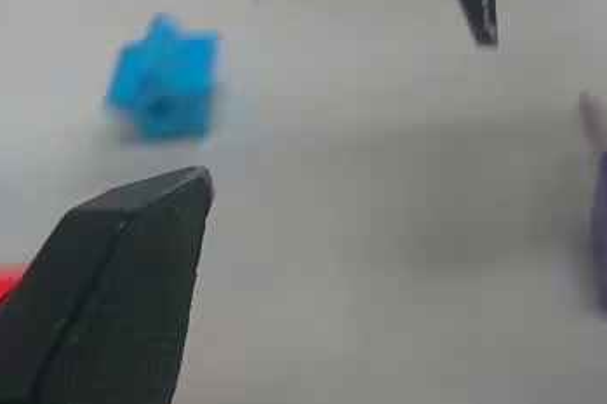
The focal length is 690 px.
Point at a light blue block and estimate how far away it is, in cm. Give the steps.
Position in the image: (162, 87)
Opposite edges: (149, 139), (182, 32)
Apparent span = √((182 - 149)² + (139 - 32)²) = 112 px
True span ≈ 3.6 cm
Distance from the camera = focal length · true span / apparent span = 690 · 3.6 / 112 = 22.2 cm
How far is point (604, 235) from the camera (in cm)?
15.9
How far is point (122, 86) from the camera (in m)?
0.212
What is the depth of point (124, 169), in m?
0.215
